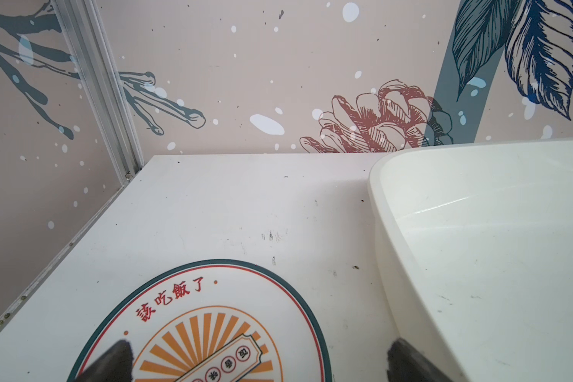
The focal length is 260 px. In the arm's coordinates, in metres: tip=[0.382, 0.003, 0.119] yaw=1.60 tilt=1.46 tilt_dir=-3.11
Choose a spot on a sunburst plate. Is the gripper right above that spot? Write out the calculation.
Sunburst plate: at (211, 337)
Where the gripper would land: below the picture
Gap right in the picture: about -0.040 m
Gap up in the picture: about 0.068 m
Picture right, in the arm's axes = (cos(yaw), sin(yaw)) = (cos(1.60), sin(1.60)) = (-0.029, 1.000)
Picture up, in the arm's axes = (-sin(yaw), cos(yaw)) = (-1.000, -0.029)
Move = gap right * picture right + gap up * picture up = -0.040 * (-0.029, 1.000) + 0.068 * (-1.000, -0.029) = (-0.067, -0.042) m
Target = tip + move = (0.382, 0.003) + (-0.067, -0.042) = (0.315, -0.039) m
Length of the move = sqrt((-0.067)^2 + (-0.042)^2) = 0.079 m
Lined up (within 0.02 m)? 0.079 >= 0.02, so no
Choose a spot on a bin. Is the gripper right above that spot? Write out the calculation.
Bin: at (489, 238)
Where the gripper would land: below the picture
Gap right in the picture: about 0.246 m
Gap up in the picture: about 0.157 m
Picture right, in the arm's axes = (cos(yaw), sin(yaw)) = (cos(1.60), sin(1.60)) = (-0.029, 1.000)
Picture up, in the arm's axes = (-sin(yaw), cos(yaw)) = (-1.000, -0.029)
Move = gap right * picture right + gap up * picture up = 0.246 * (-0.029, 1.000) + 0.157 * (-1.000, -0.029) = (-0.164, 0.241) m
Target = tip + move = (0.382, 0.003) + (-0.164, 0.241) = (0.218, 0.244) m
Length of the move = sqrt((-0.164)^2 + 0.241^2) = 0.292 m
Lined up (within 0.02 m)? 0.292 >= 0.02, so no
